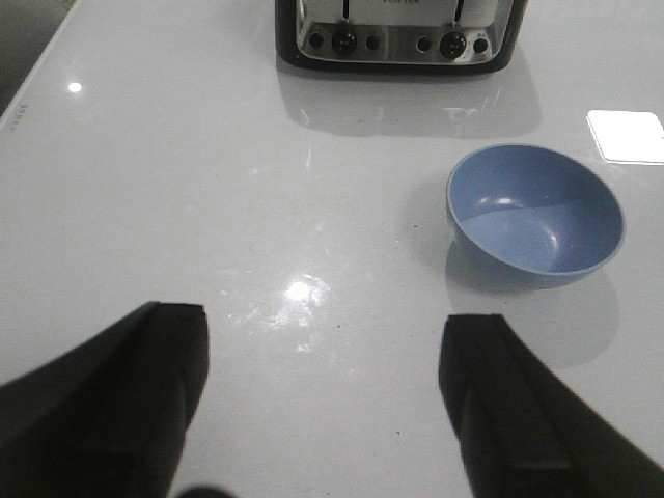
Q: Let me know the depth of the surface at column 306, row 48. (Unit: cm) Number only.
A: 55.2
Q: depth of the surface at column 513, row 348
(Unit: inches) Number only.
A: 3.9
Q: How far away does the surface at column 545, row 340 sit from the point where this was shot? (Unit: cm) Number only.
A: 38.8
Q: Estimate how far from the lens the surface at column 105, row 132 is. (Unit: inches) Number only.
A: 20.5
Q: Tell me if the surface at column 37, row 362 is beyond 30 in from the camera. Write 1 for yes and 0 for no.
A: 0
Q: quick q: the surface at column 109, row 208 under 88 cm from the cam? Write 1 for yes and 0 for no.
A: 1
